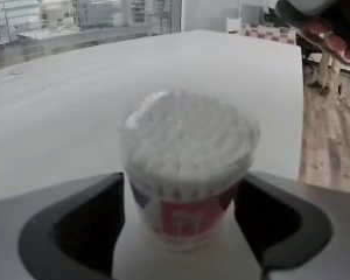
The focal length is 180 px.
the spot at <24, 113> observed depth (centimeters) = 19.0
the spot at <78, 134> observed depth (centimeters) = 17.4
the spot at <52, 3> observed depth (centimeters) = 33.9
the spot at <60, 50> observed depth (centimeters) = 42.9
